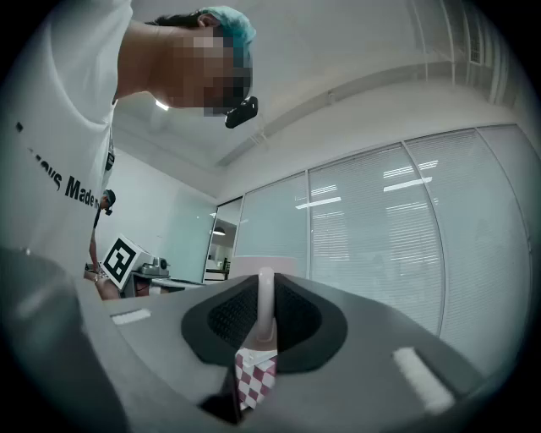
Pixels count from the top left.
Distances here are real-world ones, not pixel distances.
### Now find how far pixel column 219, row 275 is from pixel column 197, row 184.
About 225cm.

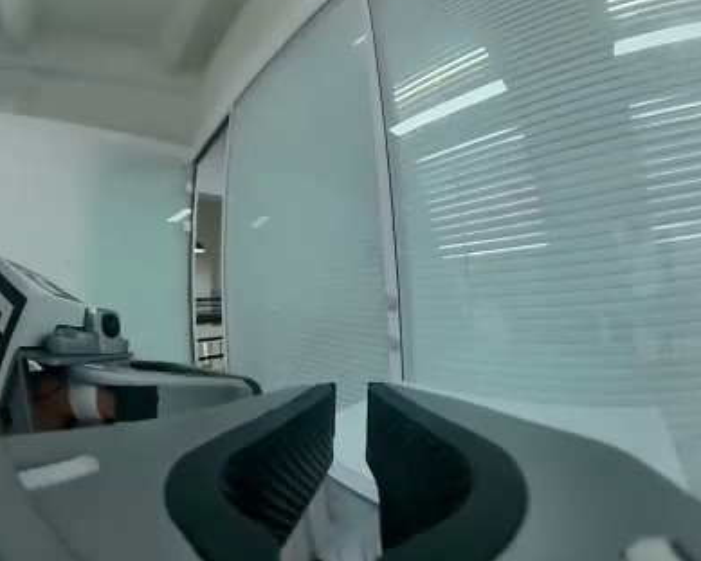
### Now find how far pixel column 536, row 386 is from pixel column 289, row 376.
About 88cm.

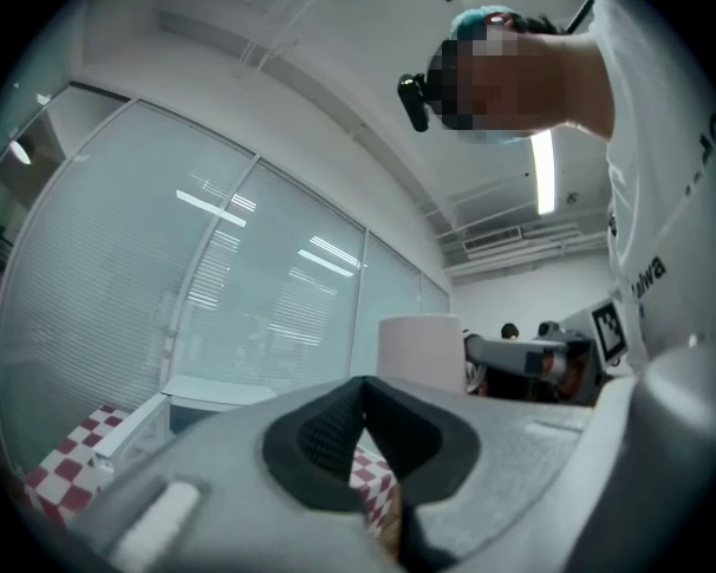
### Now find how far pixel column 401, row 261 is from pixel column 405, row 160.
About 138cm.

